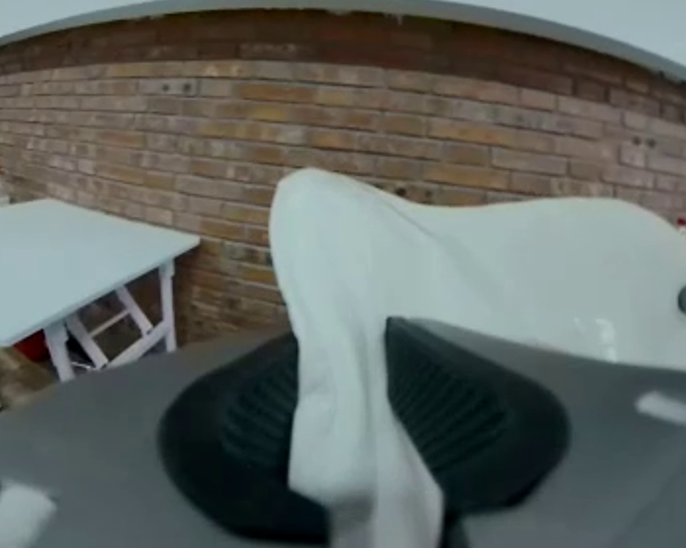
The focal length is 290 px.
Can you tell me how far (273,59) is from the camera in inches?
25.09

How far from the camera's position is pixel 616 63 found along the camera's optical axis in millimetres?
517

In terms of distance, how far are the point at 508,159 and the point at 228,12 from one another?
2.982ft

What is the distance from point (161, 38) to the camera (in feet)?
2.08

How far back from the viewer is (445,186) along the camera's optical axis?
72.8 centimetres

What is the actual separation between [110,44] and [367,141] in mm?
976

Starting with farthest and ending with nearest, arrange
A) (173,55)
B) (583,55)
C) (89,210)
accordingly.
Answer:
(89,210)
(173,55)
(583,55)

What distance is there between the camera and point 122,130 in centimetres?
76.8

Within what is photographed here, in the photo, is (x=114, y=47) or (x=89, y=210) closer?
(x=114, y=47)

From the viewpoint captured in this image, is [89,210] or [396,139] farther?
[89,210]

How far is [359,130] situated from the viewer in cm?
69.3

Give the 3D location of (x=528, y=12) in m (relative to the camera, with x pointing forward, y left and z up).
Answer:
(0.412, -0.427, 0.547)

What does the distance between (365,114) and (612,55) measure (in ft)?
2.57

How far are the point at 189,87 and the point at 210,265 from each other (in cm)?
55.4

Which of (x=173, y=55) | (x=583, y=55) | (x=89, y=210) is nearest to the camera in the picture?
(x=583, y=55)

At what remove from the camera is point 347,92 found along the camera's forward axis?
0.66 m

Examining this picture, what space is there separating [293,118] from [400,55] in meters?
0.34

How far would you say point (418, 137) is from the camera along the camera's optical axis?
0.68 m

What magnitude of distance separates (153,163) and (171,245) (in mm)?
281

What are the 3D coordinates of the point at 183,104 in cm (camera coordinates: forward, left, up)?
(71.4, 48.9, 47.3)

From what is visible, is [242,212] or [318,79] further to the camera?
[242,212]

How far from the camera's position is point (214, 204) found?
32.42 inches

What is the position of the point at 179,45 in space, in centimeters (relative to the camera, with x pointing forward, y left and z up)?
(64.0, 51.5, 64.8)
